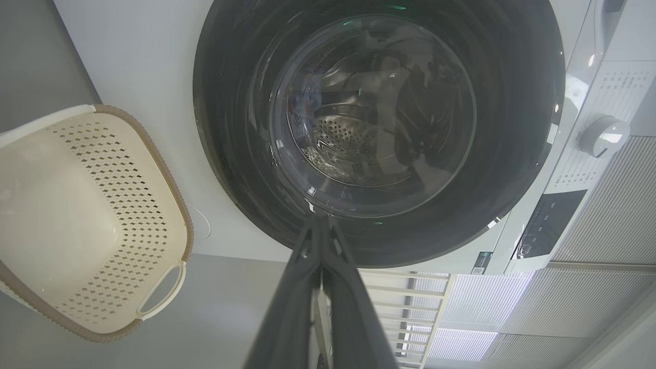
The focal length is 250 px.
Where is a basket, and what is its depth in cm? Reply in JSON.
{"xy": [96, 233], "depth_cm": 39.9}
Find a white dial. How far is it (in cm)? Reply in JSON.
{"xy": [605, 137], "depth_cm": 29.5}
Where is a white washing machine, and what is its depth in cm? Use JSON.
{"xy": [167, 63], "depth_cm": 32.8}
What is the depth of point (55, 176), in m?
0.339
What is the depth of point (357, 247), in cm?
40.8
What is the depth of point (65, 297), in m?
0.337
